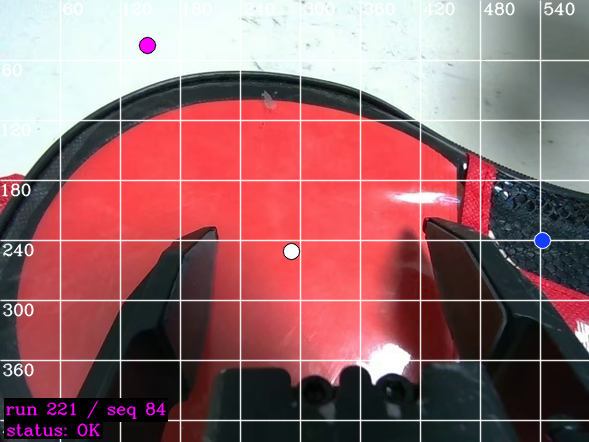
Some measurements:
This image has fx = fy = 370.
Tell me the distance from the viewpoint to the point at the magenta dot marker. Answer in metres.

0.128

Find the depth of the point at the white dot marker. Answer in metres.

0.084

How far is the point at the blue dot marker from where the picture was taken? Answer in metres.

0.090

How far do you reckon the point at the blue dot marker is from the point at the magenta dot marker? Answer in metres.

0.137

